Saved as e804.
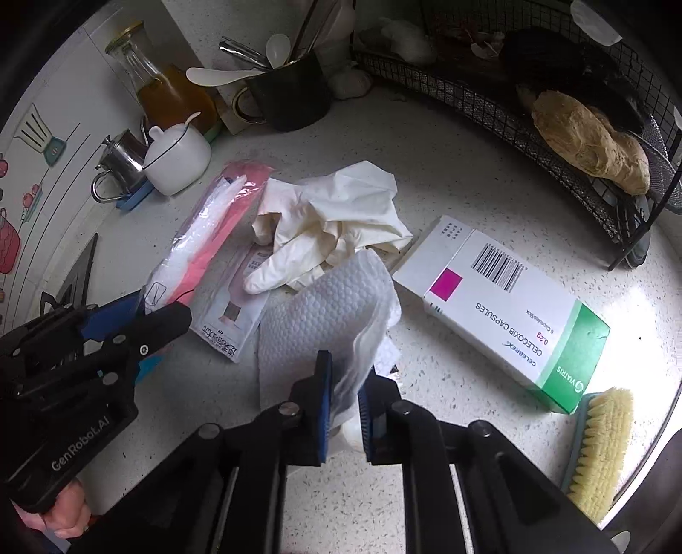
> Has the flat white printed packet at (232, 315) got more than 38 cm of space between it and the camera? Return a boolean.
false
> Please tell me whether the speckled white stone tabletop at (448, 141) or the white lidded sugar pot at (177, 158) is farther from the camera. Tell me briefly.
I'd go with the white lidded sugar pot.
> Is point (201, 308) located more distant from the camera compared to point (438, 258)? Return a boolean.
true
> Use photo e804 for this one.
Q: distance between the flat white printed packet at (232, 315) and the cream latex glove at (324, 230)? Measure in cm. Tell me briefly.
It comes to 9.4 cm.
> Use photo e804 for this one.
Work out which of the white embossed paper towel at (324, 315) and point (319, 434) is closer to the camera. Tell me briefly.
Pretty sure it's point (319, 434).
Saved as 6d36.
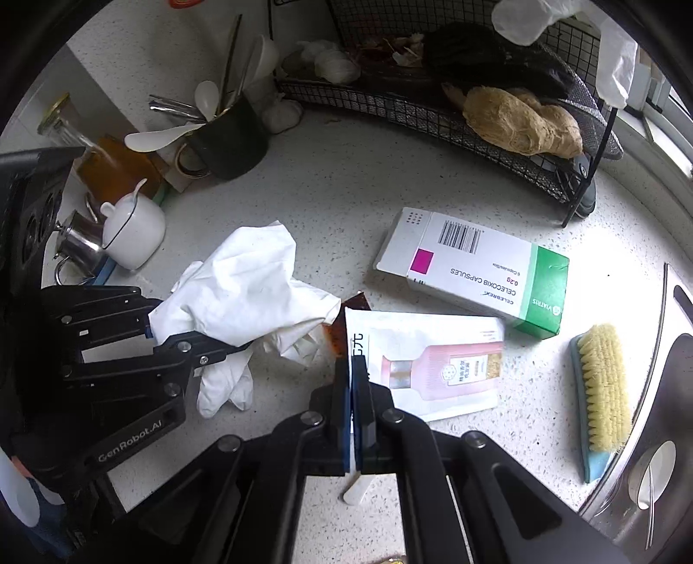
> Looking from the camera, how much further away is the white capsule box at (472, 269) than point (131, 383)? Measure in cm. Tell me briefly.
By about 7.6 cm.
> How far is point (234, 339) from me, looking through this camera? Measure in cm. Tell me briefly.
About 12.8 cm.
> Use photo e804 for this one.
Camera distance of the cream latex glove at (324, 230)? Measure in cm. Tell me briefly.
The camera is 14.7 cm from the cream latex glove at (324, 230).
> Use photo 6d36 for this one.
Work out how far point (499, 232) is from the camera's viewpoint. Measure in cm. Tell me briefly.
It's about 15.8 cm away.
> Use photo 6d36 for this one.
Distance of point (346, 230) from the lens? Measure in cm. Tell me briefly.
The depth is 21.6 cm.
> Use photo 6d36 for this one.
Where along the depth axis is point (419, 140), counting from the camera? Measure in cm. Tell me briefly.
I'd say 24.0 cm.
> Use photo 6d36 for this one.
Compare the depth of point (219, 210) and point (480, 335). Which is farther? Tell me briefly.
Point (219, 210) is more distant.
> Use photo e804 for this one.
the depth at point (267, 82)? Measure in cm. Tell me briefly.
Its depth is about 19.9 cm.
